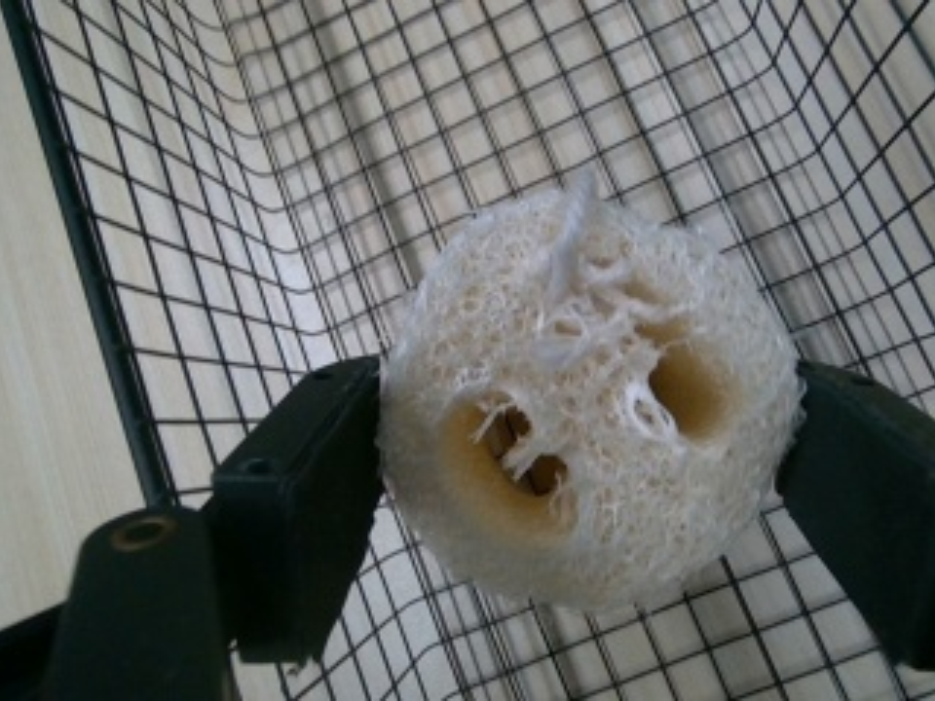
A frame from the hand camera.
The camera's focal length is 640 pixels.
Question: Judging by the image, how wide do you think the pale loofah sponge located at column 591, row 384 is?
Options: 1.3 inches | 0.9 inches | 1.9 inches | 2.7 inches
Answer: 1.9 inches

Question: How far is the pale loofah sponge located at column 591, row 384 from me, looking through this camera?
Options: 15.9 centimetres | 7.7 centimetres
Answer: 7.7 centimetres

